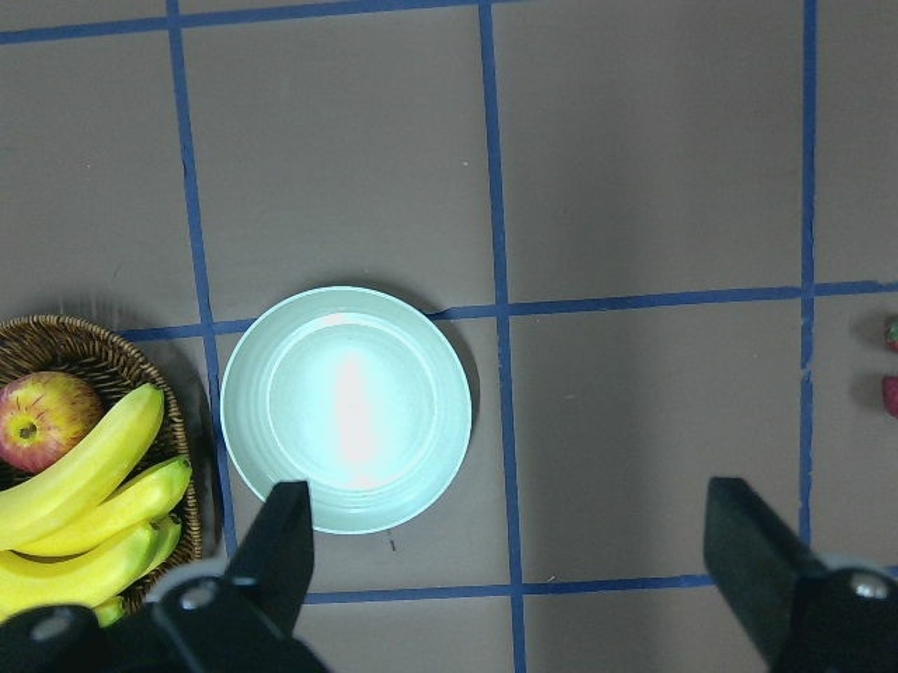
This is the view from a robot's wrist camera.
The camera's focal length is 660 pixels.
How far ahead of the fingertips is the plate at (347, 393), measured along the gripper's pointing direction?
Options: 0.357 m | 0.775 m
0.357 m

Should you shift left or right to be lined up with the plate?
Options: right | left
left

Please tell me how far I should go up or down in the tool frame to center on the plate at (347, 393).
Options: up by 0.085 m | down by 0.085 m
down by 0.085 m

